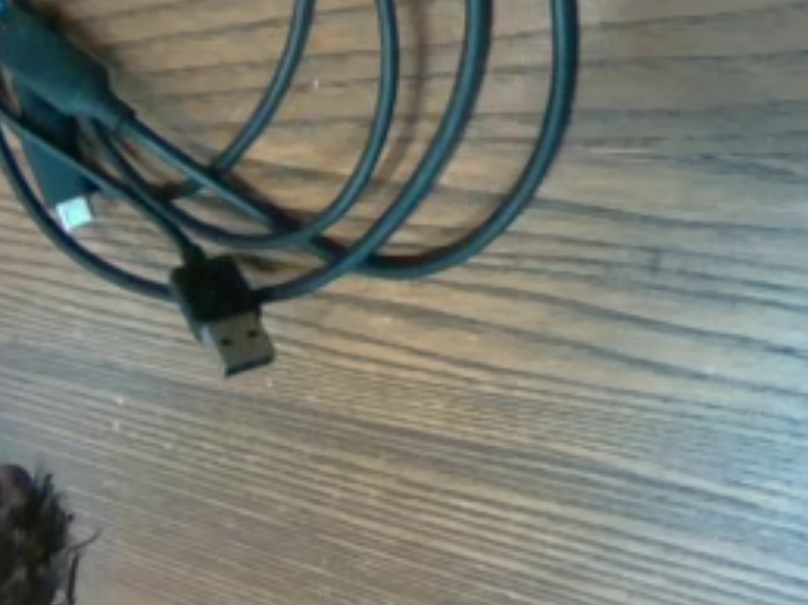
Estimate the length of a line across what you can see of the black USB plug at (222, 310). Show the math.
Actual size ~ 3.0 cm
Edge pixels: (194, 254), (250, 366)
Size in pixels = sqrt((250 - 194)**2 + (366 - 254)**2) = 125 px
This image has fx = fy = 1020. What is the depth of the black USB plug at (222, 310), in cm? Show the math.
Depth = focal length * actual size / size in pixels = 1020 * 3.0 / 125 = 24.5 cm
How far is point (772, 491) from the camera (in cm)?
19.8
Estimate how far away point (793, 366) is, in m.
0.19
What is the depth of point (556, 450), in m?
0.22
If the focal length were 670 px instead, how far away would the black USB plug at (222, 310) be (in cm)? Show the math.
Depth = focal length * actual size / size in pixels = 670 * 3.0 / 125 = 16.1 cm
